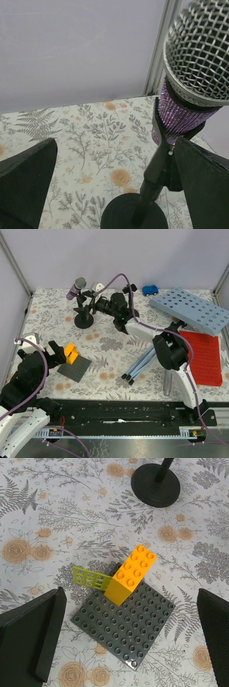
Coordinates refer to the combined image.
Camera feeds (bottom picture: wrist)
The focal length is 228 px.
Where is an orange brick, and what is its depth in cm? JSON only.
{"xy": [132, 573], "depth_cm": 29.6}
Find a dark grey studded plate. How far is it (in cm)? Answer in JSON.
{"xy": [127, 621], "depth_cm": 36.7}
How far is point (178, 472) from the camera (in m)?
0.535
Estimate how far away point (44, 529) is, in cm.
40.5
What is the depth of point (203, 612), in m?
0.135
